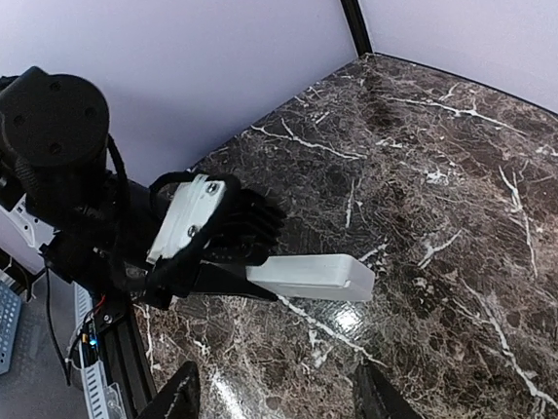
Could you estimate how far the spot at column 487, row 277 is from the camera? [centimetres]

30.3 cm.

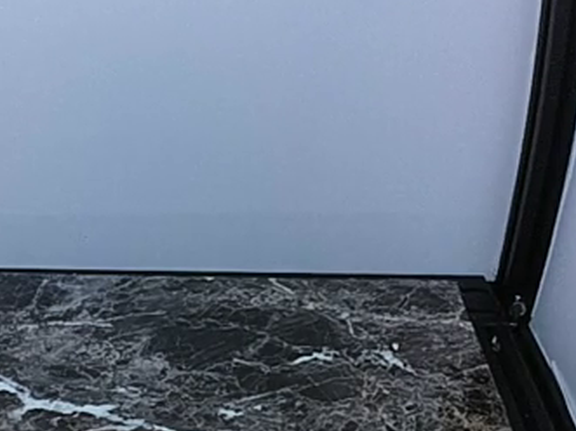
Could you estimate how far the spot at column 58, row 390 is from the camera? [centimetres]

32.8 cm.

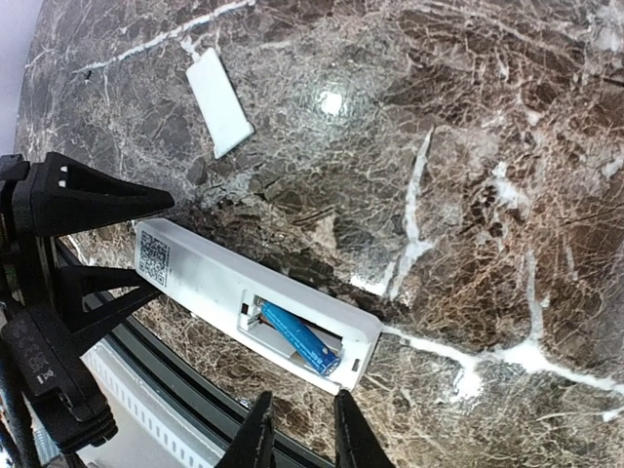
Could you estimate how far the spot at column 336, row 319 is from the camera? [centimetres]

12.8 cm.

